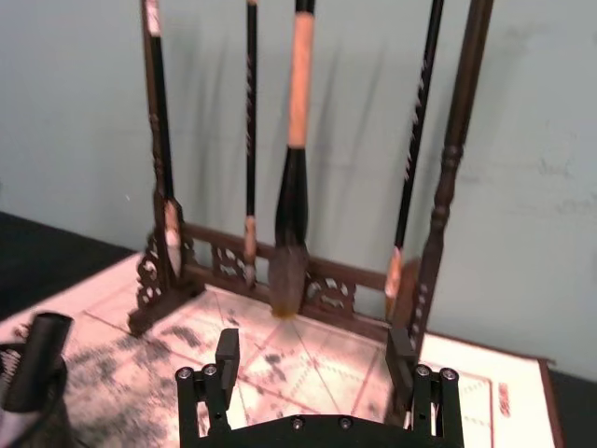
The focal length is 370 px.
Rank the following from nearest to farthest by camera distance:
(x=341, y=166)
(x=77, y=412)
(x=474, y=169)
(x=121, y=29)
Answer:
(x=77, y=412)
(x=474, y=169)
(x=341, y=166)
(x=121, y=29)

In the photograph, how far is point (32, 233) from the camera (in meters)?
0.594

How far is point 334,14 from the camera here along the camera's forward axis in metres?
0.349

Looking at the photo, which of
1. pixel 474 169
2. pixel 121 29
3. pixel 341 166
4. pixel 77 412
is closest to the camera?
pixel 77 412

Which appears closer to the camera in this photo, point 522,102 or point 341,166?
point 522,102

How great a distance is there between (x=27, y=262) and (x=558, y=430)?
2.142ft

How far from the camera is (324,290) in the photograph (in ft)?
1.010

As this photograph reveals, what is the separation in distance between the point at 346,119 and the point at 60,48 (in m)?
0.411

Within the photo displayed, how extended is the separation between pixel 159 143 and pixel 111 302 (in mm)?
223

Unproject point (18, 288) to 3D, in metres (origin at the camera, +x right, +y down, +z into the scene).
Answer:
(-0.362, 0.082, 0.467)

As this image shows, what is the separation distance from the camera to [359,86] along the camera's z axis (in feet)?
1.187

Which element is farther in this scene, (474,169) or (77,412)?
(474,169)

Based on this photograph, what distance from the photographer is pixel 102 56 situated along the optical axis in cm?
47.7

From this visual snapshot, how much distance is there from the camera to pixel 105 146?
518 millimetres

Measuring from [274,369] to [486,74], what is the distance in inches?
12.96

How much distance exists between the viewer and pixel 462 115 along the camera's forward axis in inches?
8.83

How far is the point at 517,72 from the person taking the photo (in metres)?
0.307

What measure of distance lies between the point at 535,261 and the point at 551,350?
9.2cm

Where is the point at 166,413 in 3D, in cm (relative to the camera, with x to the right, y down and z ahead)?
(-10.9, 15.5, 29.7)

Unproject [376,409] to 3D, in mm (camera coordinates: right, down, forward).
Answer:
(65, 156, 309)

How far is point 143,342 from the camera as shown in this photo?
0.378 metres

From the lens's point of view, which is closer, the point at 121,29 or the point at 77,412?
the point at 77,412

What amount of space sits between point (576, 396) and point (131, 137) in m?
0.578
